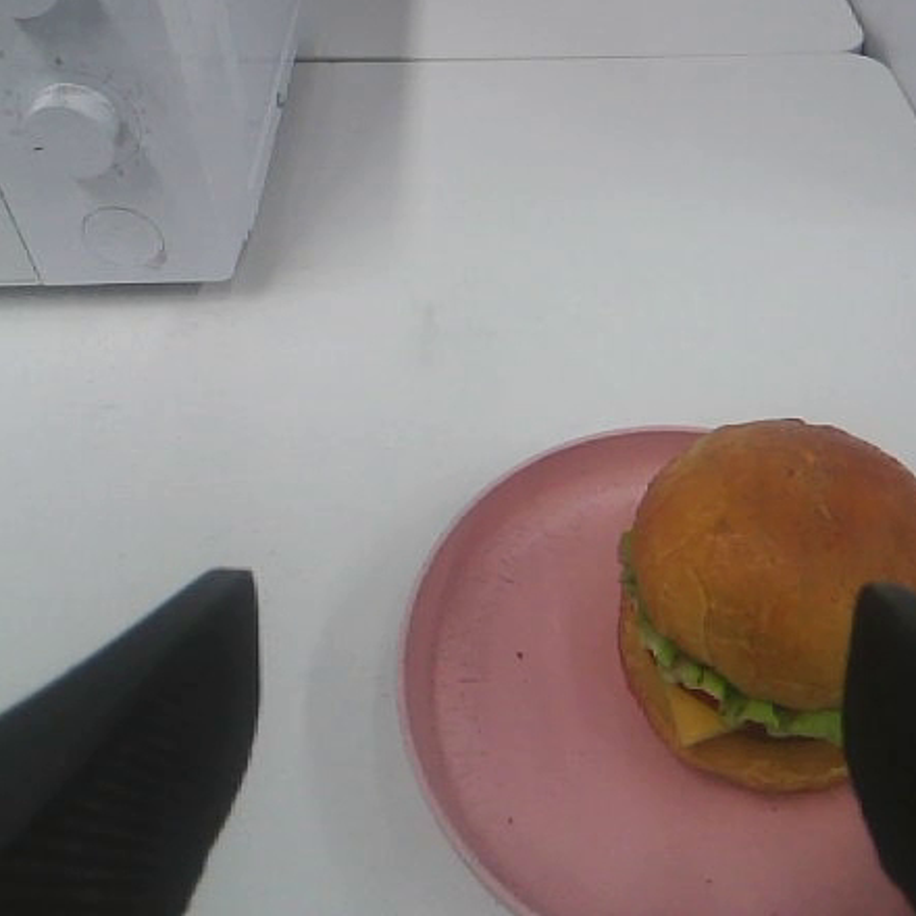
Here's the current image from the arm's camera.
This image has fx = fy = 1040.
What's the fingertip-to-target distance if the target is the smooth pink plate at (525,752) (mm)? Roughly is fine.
Around 257 mm to the smooth pink plate at (525,752).
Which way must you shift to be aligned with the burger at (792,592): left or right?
The burger at (792,592)? right.
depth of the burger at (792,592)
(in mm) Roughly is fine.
300 mm or so.
